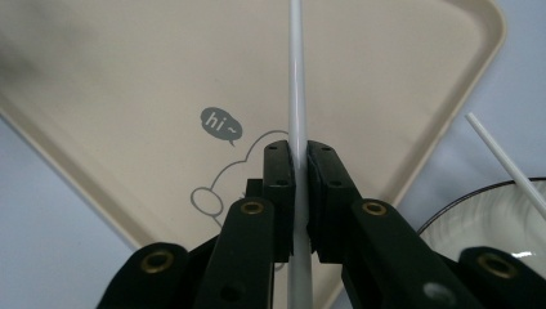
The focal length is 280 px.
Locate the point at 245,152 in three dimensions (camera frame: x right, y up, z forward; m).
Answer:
(-0.017, 0.001, 0.177)

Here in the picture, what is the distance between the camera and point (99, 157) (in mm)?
183

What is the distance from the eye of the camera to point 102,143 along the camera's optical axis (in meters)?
0.186

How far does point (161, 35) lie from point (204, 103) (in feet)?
0.234

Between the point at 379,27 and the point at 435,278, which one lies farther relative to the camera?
the point at 379,27

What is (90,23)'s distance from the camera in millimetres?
221

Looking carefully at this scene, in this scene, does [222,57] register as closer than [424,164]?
No

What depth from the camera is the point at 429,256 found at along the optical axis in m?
0.054

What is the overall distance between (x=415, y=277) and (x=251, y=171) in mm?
129

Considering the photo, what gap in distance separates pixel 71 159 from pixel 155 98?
0.067m

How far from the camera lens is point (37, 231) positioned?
0.562 feet

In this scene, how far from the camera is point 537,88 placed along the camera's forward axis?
0.590ft

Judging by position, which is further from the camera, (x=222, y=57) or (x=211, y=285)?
(x=222, y=57)

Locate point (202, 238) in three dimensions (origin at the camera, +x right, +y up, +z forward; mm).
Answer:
(-40, -49, 161)

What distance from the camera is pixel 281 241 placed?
0.077 metres

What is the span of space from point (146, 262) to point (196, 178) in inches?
4.69

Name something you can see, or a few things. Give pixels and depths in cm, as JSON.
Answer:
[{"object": "glossy round plate", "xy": [478, 225], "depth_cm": 13.9}, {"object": "beige rounded-corner tray", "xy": [401, 58], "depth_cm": 19.1}]

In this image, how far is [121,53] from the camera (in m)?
0.209
